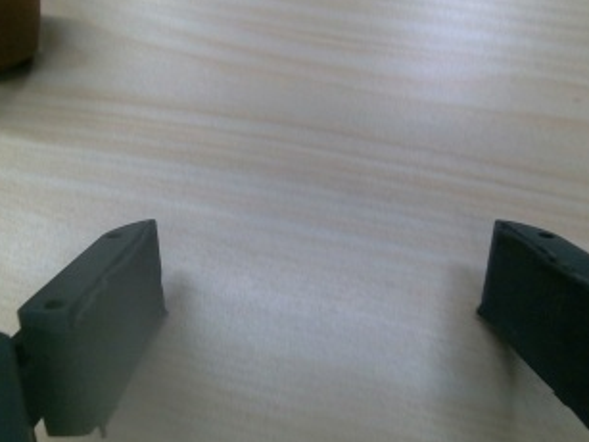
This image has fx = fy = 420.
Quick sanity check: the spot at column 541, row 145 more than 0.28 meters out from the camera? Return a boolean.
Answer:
false
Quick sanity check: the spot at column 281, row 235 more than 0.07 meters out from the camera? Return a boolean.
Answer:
true
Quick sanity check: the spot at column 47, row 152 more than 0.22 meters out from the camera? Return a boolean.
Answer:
false
